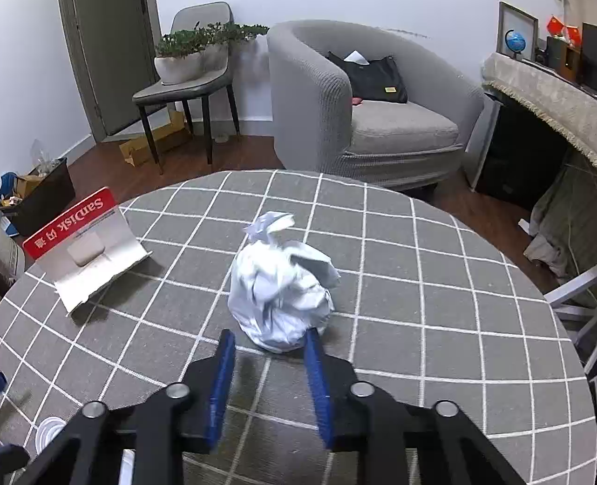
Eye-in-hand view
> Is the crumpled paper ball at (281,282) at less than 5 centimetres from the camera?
Nope
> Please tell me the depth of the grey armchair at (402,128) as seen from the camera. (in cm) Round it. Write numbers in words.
Eighty centimetres
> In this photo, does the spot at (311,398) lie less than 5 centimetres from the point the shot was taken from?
Nope
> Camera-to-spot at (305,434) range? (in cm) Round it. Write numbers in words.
Eleven centimetres
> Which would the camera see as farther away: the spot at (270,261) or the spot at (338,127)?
The spot at (338,127)
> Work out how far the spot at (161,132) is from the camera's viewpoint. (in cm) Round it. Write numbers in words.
One hundred forty-eight centimetres
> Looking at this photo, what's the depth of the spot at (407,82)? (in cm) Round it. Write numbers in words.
One hundred one centimetres
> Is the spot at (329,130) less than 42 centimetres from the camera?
Nope
